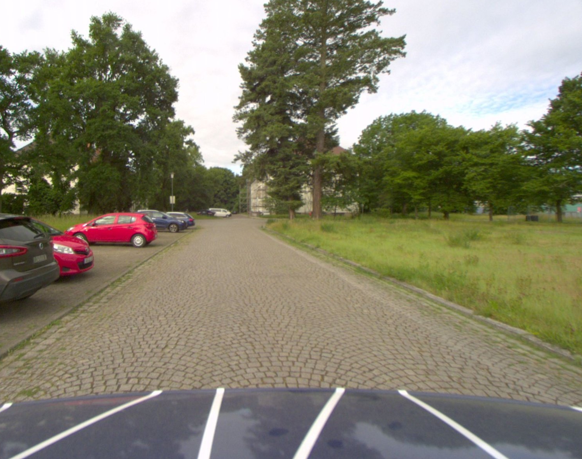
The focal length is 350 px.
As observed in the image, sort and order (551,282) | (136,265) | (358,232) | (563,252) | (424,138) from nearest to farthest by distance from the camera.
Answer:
(551,282) → (136,265) → (563,252) → (358,232) → (424,138)

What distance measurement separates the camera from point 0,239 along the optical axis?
439cm

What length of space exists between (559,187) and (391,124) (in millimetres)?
32165

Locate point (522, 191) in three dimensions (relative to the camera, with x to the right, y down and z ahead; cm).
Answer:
(1964, -343, 3589)

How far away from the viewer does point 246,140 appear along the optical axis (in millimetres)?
41876

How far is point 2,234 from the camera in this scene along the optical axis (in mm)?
4524

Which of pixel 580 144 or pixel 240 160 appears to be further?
pixel 240 160

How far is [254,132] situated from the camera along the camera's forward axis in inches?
1490

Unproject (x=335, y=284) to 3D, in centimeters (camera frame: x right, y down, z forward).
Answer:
(86, 120, 818)

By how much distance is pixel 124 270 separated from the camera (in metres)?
9.43

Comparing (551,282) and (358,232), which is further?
(358,232)

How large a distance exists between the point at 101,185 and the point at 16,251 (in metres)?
38.8

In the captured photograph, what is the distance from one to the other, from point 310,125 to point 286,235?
1608cm

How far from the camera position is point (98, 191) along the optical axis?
125ft

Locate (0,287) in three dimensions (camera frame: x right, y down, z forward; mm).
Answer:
(-3875, 795, 4109)

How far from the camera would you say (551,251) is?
14359 mm

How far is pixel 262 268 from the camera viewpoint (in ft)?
32.8

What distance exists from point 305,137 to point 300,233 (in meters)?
22.0

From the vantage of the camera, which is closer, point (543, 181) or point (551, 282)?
point (551, 282)

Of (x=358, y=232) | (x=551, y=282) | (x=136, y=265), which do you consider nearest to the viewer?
(x=551, y=282)

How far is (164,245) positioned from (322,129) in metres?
21.9

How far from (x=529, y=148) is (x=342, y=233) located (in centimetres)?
2224

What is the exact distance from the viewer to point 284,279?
859cm
